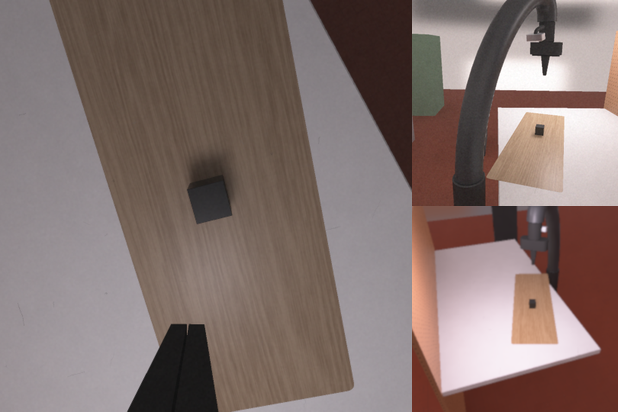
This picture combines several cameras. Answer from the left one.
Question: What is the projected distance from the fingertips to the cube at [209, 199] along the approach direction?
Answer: Roughly 22.2 centimetres.

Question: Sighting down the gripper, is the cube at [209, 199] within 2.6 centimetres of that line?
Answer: Yep.

